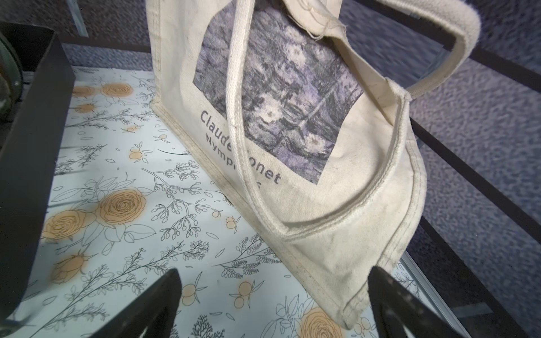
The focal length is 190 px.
**The spot at (270, 106) is how far from the camera?
A. 9.8 cm B. 38.1 cm C. 75.2 cm D. 19.3 cm**
D

**How far is the spot at (131, 178) located from the spot at (467, 211)?
A. 64.4 cm B. 39.8 cm C. 24.6 cm**
B

**please estimate depth for the spot at (464, 204)
A. 23.4 cm B. 36.7 cm C. 57.7 cm**
A

**how far is the spot at (140, 143) from the spot at (270, 106) in real life
A. 33.2 cm B. 17.7 cm**
B

**Camera distance of the spot at (467, 211)?
A. 45.0 cm B. 23.2 cm C. 6.2 cm D. 11.9 cm**
B

